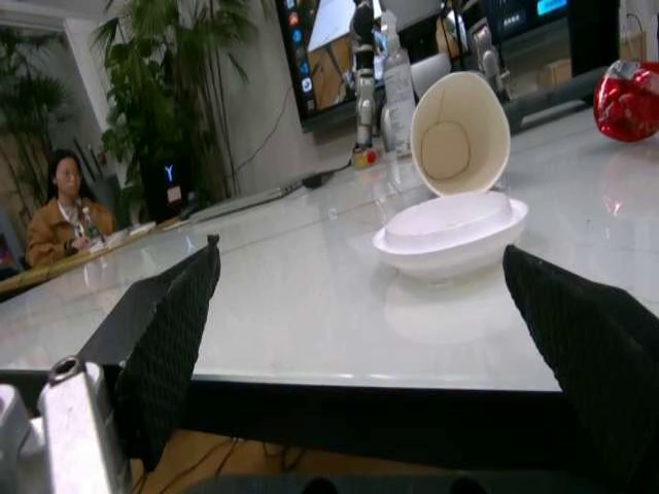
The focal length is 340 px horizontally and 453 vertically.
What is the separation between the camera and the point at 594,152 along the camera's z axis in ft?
1.011

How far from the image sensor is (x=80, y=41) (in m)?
2.644

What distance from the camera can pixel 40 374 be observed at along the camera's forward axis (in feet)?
0.944

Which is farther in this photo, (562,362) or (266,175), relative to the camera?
(266,175)

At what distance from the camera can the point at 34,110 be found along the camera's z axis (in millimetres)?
3146

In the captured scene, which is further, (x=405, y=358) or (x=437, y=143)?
(x=437, y=143)

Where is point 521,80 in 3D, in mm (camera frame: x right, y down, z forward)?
(1161, -749, 1967)

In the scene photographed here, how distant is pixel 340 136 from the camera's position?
2566 mm

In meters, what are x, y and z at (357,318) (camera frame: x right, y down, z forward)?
(0.018, 0.030, 0.192)

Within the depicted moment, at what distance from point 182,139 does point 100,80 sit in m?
0.831

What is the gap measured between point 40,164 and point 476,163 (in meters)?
4.127

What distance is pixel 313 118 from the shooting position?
8.181 ft

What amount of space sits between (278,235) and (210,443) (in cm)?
128.5

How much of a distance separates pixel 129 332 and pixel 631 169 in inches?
12.79

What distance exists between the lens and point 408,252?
18.6cm

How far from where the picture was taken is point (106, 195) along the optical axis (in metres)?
3.229
